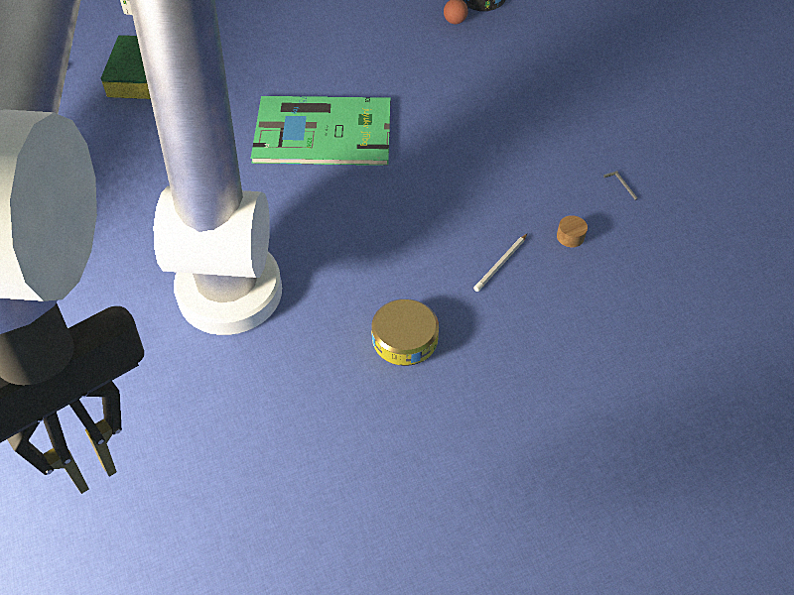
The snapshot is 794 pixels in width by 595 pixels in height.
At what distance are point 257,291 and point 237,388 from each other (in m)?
0.130

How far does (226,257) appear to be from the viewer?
0.966m

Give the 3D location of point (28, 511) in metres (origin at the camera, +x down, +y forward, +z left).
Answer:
(0.241, 0.931, 0.415)

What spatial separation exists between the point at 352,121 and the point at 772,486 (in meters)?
0.784

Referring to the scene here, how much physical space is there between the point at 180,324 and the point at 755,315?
75.8 cm

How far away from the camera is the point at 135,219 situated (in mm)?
1189

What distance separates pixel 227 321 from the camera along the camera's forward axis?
104.6 cm

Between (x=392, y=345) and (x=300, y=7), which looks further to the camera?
(x=300, y=7)

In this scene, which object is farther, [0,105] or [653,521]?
[653,521]

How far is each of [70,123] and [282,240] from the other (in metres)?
0.695

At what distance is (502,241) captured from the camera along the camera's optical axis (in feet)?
3.830

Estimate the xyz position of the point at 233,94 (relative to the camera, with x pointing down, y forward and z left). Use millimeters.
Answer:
(-331, 1349, 266)

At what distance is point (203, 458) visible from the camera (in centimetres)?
97.0

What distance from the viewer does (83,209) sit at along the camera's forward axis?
498mm

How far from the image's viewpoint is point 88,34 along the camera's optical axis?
144.1 cm

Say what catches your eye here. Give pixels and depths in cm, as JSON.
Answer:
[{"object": "pencil", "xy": [499, 263], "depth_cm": 113.4}, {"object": "book", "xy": [322, 131], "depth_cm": 128.3}]

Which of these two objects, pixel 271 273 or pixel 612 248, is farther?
pixel 612 248

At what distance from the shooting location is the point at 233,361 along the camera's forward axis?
1048 mm
